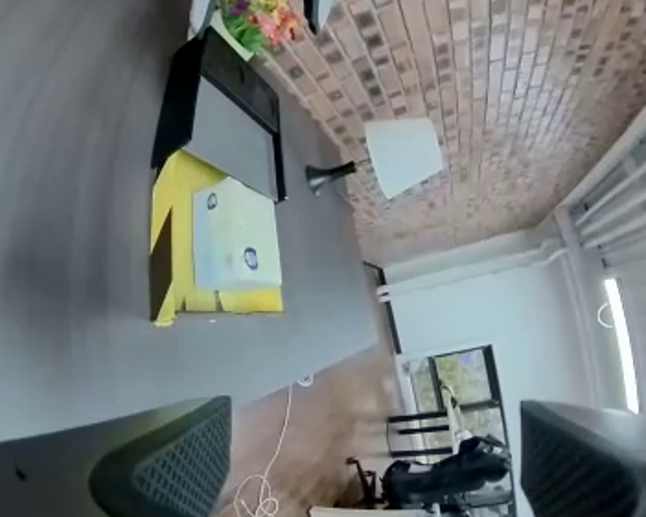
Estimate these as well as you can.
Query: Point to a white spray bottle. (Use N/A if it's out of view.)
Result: N/A
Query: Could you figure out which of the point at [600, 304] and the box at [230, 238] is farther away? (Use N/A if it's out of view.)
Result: the point at [600, 304]
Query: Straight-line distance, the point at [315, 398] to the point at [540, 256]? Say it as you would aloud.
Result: three hundred one centimetres
